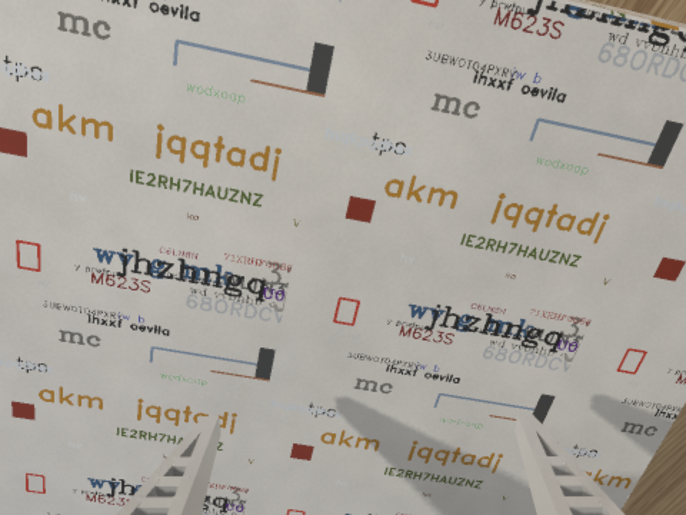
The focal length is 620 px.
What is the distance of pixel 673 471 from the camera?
28.9 centimetres

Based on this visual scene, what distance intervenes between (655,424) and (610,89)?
114 millimetres

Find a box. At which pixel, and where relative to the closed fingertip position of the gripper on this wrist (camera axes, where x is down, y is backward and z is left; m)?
(360, 241), offset (-0.046, -0.017, 0.001)

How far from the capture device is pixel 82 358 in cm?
18.9

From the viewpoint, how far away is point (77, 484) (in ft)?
0.703

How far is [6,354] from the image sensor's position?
18.8 centimetres

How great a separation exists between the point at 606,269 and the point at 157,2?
136 millimetres

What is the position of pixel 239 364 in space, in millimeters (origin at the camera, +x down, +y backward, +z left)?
(33, -190, 32)

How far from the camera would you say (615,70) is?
0.149 meters

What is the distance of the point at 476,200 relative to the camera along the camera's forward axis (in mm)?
165

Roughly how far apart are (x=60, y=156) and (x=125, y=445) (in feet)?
0.325

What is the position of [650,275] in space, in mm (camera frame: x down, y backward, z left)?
(5, -176, -88)

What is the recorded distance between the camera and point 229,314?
0.596ft

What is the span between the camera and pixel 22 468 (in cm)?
21.1

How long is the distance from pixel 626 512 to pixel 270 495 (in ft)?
0.620
